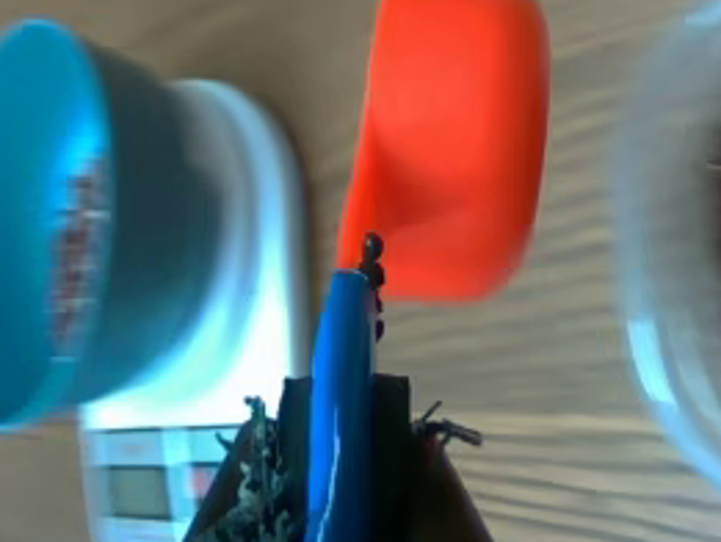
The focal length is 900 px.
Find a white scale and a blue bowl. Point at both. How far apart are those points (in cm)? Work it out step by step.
White scale: at (150, 427), depth ~ 41.4 cm
Blue bowl: at (64, 109), depth ~ 43.1 cm
Offset across the image ~ 15.4 cm
Depth offset = 43.1 - 41.4 = 1.7 cm
Distance = sqrt(offset across the image**2 + depth offset**2) = sqrt(15.4**2 + 1.7**2) = 15.5 cm
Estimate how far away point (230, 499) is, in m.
0.072
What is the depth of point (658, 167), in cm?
20.8
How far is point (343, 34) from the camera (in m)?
0.397
